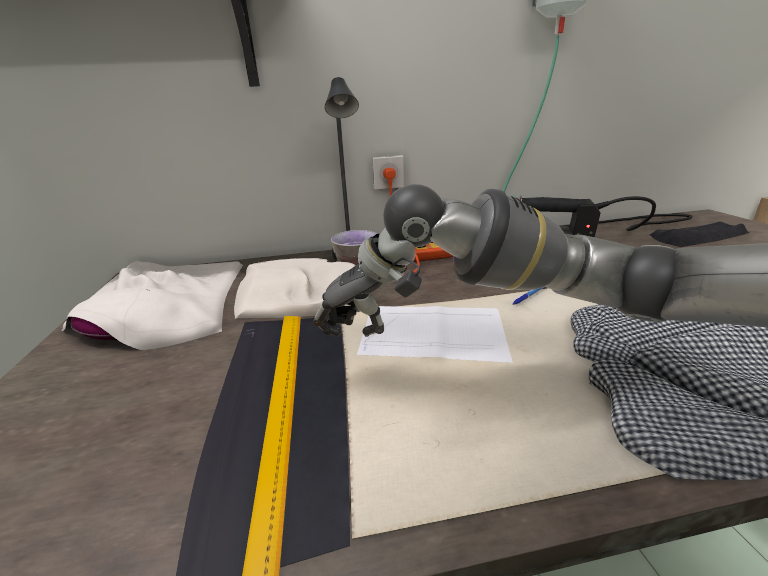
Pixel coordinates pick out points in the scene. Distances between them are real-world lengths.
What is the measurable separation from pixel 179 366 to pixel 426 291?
1.603 ft

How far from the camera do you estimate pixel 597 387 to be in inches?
21.22

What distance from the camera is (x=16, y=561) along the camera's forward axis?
369mm

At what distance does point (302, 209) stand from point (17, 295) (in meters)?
0.77

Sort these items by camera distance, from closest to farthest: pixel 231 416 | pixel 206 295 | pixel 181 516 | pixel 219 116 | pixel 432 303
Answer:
pixel 181 516, pixel 231 416, pixel 432 303, pixel 206 295, pixel 219 116

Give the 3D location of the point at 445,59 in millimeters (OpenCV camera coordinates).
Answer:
(153, -567, 969)

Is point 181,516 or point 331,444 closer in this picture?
point 181,516

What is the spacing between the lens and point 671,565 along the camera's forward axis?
104.5 centimetres

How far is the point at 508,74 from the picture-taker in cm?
101.1

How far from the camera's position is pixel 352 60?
36.74 inches

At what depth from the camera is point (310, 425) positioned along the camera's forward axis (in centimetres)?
50.7

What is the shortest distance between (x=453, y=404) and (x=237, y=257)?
784mm

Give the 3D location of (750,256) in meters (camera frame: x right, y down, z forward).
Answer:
(0.341, -0.029, 0.363)

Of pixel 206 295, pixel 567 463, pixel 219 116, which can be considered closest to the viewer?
pixel 567 463

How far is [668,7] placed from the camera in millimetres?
1015

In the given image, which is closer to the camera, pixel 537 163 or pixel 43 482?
pixel 43 482

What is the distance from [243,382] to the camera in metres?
0.59

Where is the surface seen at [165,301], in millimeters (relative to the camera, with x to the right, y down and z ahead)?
(-414, 26, 739)

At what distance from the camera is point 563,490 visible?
40.6 cm

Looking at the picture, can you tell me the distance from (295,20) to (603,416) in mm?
981

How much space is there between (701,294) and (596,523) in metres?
0.25

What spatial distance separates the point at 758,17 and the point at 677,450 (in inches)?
52.16

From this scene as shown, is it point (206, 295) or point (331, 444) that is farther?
point (206, 295)
